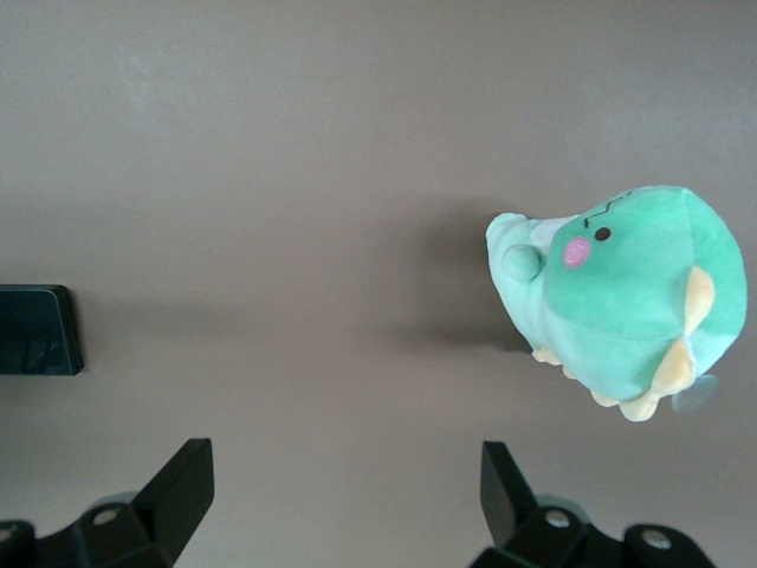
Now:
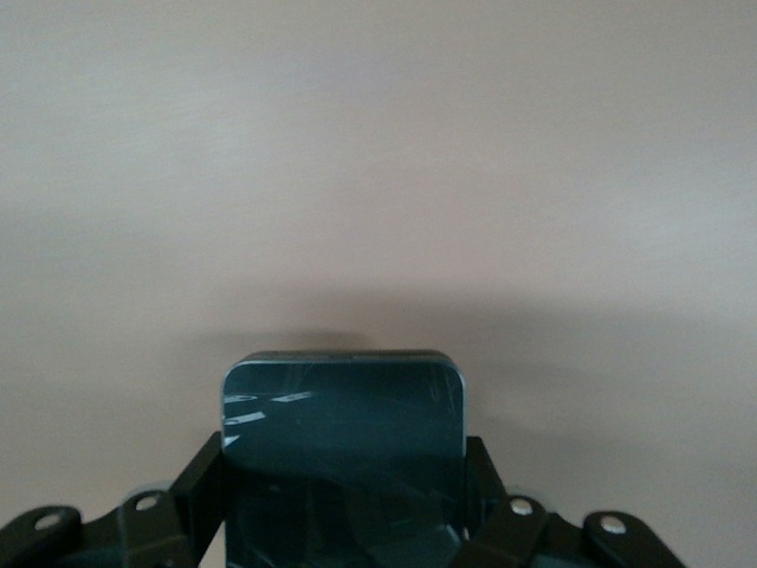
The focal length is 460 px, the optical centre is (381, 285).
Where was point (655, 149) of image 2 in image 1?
[264, 115]
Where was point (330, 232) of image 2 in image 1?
[120, 174]
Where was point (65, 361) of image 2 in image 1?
[17, 247]
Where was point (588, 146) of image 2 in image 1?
[231, 118]
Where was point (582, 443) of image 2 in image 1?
[261, 263]
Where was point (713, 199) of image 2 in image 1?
[299, 136]
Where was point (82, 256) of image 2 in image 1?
[12, 198]
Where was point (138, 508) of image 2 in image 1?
on the gripper
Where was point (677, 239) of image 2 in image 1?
[285, 158]
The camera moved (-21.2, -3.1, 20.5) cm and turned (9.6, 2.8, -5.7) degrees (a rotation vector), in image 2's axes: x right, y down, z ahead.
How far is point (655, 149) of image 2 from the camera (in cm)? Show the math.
In image 1: (264, 115)
Lens distortion: small
Corrected for the turn = (264, 115) rotated by (-9.6, -2.8, 5.7) degrees = (259, 185)
Parallax in x = 259 - 655 = -396 px
Pixels from centre = 259 - 381 = -122 px
Depth = (focal length * move right - pixels from centre * move ahead) / parallax = (460 * (-21.2) - (-122) * 20.5) / (-396) = (-9752 - (-2501)) / (-396) = -7251 / (-396) = 18.3 cm
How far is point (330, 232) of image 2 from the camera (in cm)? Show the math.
In image 1: (120, 174)
Lens distortion: small
Corrected for the turn = (120, 174) rotated by (-9.6, -2.8, 5.7) degrees = (107, 225)
Parallax in x = 107 - 330 = -223 px
Pixels from centre = 107 - 381 = -274 px
Depth = (focal length * move right - pixels from centre * move ahead) / parallax = (460 * (-21.2) - (-274) * 20.5) / (-223) = (-9752 - (-5617)) / (-223) = -4135 / (-223) = 18.5 cm
